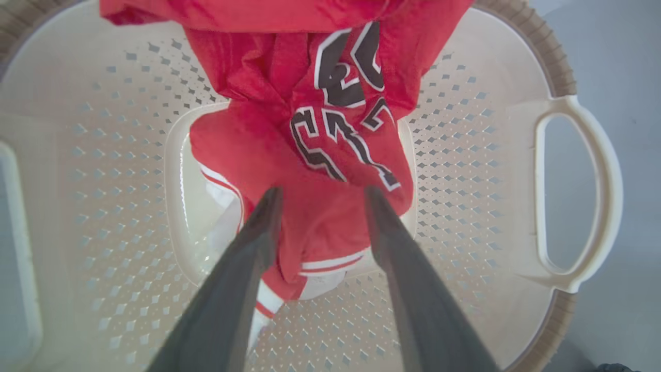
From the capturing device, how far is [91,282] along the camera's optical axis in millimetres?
141

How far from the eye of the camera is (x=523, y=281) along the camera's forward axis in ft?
0.617

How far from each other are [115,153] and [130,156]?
0.011 m

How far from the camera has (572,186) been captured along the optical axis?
33.5cm

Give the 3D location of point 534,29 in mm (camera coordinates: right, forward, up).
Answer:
(121, 144, 88)

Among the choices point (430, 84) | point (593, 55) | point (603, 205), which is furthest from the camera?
point (593, 55)

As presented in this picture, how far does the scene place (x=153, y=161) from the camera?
0.192 metres

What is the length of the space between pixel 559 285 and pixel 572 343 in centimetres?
32.6

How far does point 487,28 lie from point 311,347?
252 millimetres

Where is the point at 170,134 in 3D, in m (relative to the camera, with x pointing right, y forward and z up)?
(-0.125, 0.202, 0.036)

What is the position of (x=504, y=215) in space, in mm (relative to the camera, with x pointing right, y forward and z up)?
(147, 210, -31)

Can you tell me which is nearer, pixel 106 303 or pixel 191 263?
pixel 106 303

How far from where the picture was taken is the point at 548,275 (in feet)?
0.573

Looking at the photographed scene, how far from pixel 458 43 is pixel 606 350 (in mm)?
536

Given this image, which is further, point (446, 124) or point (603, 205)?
point (446, 124)

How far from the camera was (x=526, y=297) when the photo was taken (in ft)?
0.600

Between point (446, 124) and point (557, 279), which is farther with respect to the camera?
point (446, 124)

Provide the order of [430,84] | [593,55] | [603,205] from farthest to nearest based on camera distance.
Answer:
[593,55] > [430,84] > [603,205]

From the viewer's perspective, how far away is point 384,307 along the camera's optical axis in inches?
9.39

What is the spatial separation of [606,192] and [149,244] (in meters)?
0.305

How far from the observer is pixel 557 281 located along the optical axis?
0.168m

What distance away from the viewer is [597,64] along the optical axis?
33.9cm

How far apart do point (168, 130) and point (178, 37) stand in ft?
0.249
